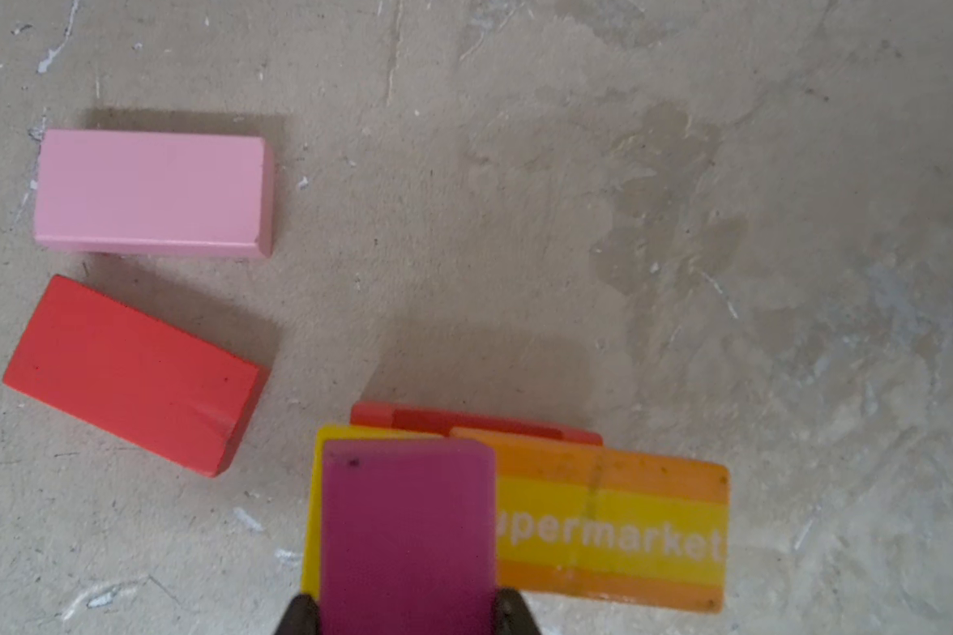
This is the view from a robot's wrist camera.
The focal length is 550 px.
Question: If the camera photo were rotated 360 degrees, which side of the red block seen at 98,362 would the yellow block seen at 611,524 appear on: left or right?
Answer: Right.

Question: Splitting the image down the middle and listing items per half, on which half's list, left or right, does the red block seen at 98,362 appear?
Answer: Left.

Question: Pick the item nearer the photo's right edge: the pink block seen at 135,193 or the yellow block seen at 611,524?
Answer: The yellow block.

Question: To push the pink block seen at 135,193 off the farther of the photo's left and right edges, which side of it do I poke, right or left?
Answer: Left.

